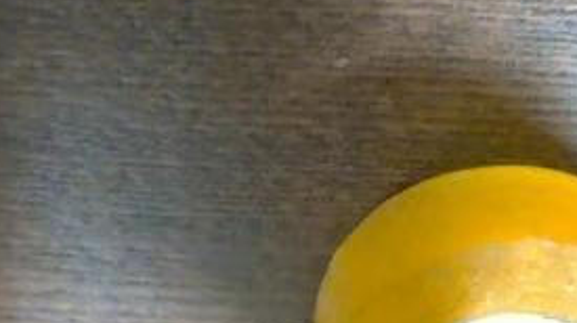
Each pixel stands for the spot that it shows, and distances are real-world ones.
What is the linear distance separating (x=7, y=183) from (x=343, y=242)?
0.154 ft

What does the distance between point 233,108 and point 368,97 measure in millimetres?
17

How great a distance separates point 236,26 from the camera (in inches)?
3.31

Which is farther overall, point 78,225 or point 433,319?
point 78,225

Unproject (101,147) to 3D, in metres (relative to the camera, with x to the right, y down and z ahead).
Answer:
(-0.024, -0.002, 0.095)

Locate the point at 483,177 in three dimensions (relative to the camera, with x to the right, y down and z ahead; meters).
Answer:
(0.025, 0.002, 0.086)

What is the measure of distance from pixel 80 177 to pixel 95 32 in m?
0.021

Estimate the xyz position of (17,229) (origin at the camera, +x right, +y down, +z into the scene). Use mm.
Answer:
(-38, 9, 103)

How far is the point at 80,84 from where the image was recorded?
0.091m

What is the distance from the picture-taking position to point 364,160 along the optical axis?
9.0 centimetres

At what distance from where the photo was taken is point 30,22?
3.47 inches

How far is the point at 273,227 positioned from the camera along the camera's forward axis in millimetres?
97

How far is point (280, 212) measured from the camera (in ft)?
0.313

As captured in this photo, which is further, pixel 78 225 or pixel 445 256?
pixel 78 225

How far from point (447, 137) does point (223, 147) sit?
0.097ft

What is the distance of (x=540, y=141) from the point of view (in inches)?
3.33

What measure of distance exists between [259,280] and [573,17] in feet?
0.186

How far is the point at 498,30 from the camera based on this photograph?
7.9 cm

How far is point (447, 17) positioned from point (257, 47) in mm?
24

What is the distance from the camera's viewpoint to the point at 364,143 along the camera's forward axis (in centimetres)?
8.9
